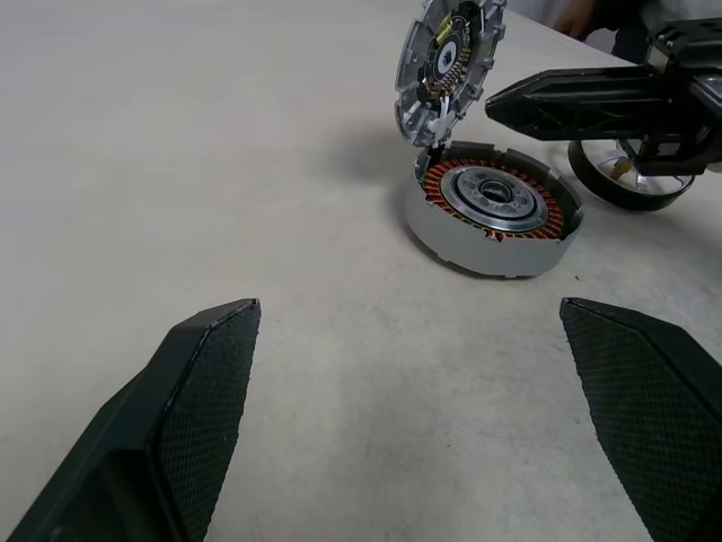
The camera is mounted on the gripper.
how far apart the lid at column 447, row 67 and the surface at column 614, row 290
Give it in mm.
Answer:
About 117 mm.
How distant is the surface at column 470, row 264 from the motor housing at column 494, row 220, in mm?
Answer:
About 20 mm.
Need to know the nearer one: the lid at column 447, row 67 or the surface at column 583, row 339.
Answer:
The surface at column 583, row 339.
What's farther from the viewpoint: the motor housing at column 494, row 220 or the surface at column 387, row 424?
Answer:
The motor housing at column 494, row 220.
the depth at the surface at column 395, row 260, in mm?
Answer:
About 181 mm.
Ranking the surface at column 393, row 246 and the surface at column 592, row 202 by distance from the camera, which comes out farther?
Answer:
The surface at column 592, row 202.
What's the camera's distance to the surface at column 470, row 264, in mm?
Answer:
About 177 mm.
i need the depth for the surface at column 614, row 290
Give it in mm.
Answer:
About 193 mm.
